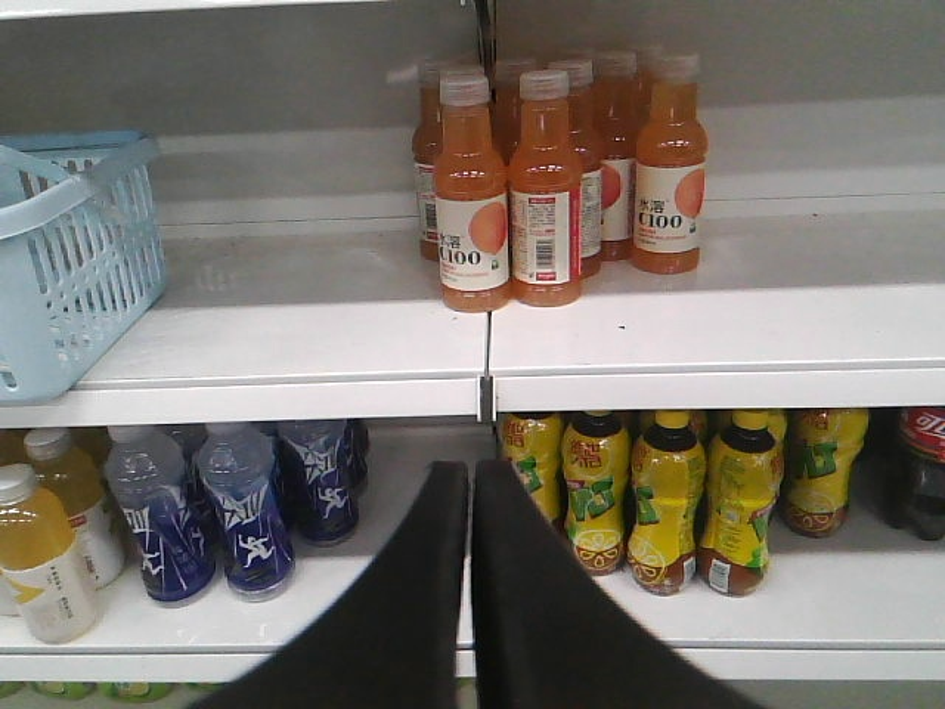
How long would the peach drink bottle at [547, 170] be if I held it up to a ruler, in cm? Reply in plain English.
The overall length of the peach drink bottle at [547, 170] works out to 19.7 cm.
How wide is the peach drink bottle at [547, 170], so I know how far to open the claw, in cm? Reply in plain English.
The true width of the peach drink bottle at [547, 170] is 6.0 cm.
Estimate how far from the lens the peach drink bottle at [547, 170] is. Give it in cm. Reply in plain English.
From the look of it, the peach drink bottle at [547, 170] is 60.5 cm from the camera.
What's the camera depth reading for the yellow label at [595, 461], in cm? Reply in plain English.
Relative to the camera, the yellow label at [595, 461] sits at a depth of 69.4 cm.
